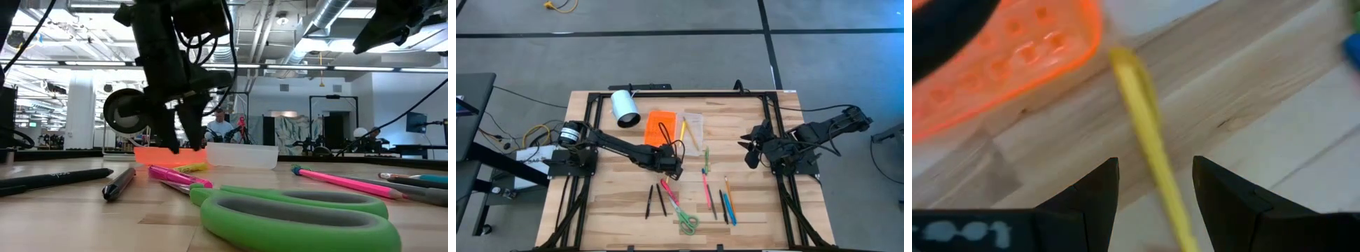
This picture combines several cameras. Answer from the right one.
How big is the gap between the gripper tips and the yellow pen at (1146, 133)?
2.8 centimetres

